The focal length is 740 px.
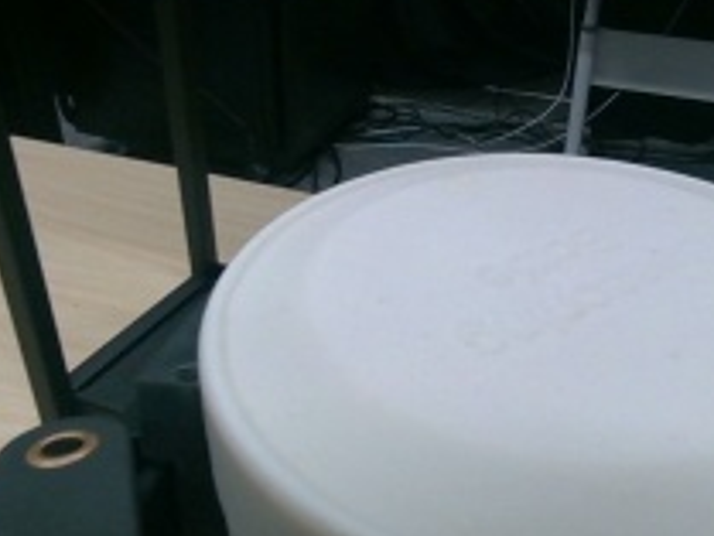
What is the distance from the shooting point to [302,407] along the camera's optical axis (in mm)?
67

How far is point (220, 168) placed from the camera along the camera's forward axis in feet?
6.160

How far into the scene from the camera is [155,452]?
0.087 metres

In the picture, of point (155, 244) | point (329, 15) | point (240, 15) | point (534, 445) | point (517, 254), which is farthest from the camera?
point (329, 15)

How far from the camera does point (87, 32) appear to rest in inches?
70.98

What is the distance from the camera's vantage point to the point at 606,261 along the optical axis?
0.082 meters

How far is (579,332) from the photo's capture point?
0.238 feet

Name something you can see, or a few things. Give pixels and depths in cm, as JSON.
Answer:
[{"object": "white lid", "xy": [582, 387], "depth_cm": 6.6}]

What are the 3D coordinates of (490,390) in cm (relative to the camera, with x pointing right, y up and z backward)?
(1.2, -1.1, -6.7)

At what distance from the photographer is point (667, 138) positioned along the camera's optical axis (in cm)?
214.9

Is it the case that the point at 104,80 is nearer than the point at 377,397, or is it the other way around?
the point at 377,397

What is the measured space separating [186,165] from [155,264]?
4.87 inches

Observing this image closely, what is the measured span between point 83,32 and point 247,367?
1.925m

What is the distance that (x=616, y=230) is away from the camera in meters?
0.087

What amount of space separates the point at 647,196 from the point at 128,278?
0.329 m

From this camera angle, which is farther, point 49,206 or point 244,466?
point 49,206

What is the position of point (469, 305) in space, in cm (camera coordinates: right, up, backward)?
(1.2, -0.4, -7.7)

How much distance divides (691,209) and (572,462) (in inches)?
1.79
